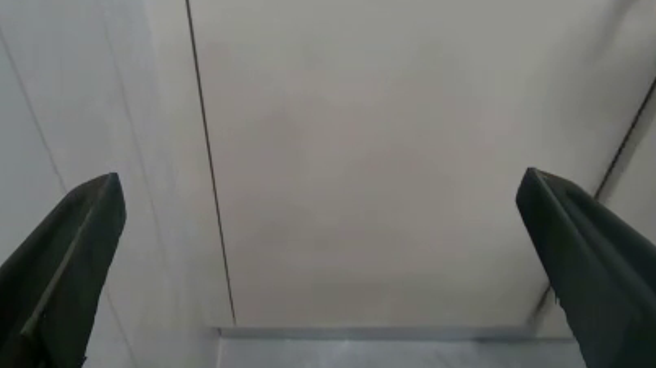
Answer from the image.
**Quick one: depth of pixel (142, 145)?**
Approximately 37.6 cm.

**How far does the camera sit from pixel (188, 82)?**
Approximately 44.3 cm.

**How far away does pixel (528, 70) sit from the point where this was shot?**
Approximately 46.5 cm.

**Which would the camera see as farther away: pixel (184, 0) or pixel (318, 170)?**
Pixel (318, 170).

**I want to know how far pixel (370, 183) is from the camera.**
Approximately 54.0 cm.

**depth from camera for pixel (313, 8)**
Approximately 41.2 cm.

